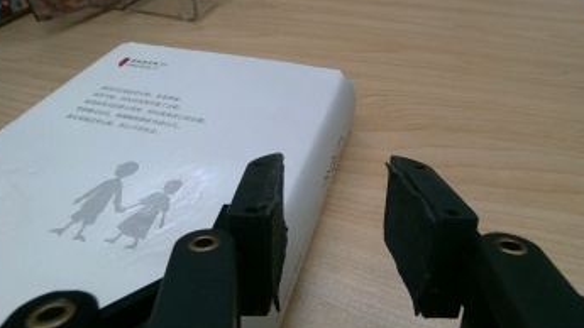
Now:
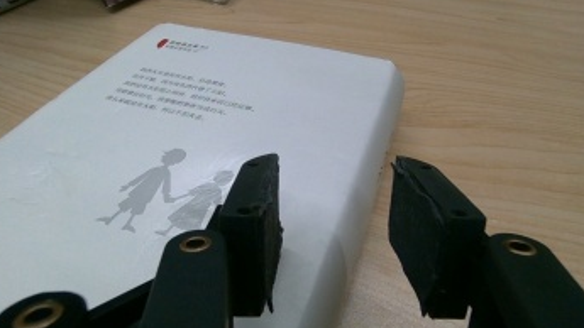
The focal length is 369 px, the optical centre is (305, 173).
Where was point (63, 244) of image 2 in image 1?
[16, 255]
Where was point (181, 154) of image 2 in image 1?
[134, 167]
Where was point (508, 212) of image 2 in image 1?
hidden
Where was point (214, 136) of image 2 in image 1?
[166, 148]
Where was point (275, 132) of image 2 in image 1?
[225, 143]
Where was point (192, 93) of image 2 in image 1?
[148, 109]
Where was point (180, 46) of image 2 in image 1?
[140, 64]
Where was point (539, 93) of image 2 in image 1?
[489, 95]
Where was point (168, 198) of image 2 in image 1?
[119, 208]
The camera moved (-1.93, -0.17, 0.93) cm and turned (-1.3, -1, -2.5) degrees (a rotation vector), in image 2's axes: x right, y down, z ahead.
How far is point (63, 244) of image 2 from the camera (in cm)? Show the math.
Same point in image 1: (16, 255)
Lens distortion: small
Corrected for the turn = (16, 255) rotated by (1.3, 1, 2.5) degrees = (24, 233)
Disparity in x = 24 − 63 = -39 px
Pixels from centre = 24 − 305 = -281 px
Depth = (focal length × move right − pixels from centre × move ahead) ÷ disparity = (369 × (-1.93) − (-281) × 0.93) ÷ (-39) = (-712.17 − (-261.33)) ÷ (-39) = -450.84 ÷ (-39) = 11.6 cm
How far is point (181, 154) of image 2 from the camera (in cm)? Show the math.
Same point in image 1: (134, 167)
Lens distortion: small
Corrected for the turn = (134, 167) rotated by (1.3, 1, 2.5) degrees = (142, 151)
Disparity in x = 142 − 181 = -39 px
Pixels from centre = 142 − 305 = -163 px
Depth = (focal length × move right − pixels from centre × move ahead) ÷ disparity = (369 × (-1.93) − (-163) × 0.93) ÷ (-39) = (-712.17 − (-151.59)) ÷ (-39) = -560.58 ÷ (-39) = 14.4 cm
